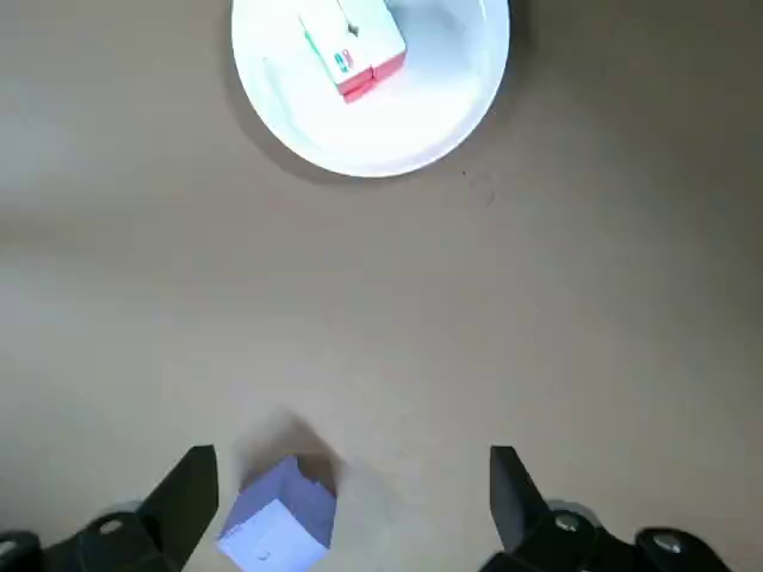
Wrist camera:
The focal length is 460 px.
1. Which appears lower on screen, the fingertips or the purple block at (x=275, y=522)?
The purple block at (x=275, y=522) is lower in the photo.
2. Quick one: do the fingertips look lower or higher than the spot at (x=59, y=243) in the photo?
The fingertips are lower in the photo.
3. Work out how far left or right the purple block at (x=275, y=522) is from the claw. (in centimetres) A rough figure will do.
Probably 7 cm to the left.
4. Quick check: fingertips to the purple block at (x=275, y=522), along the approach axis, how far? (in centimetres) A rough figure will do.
Close to 15 cm.
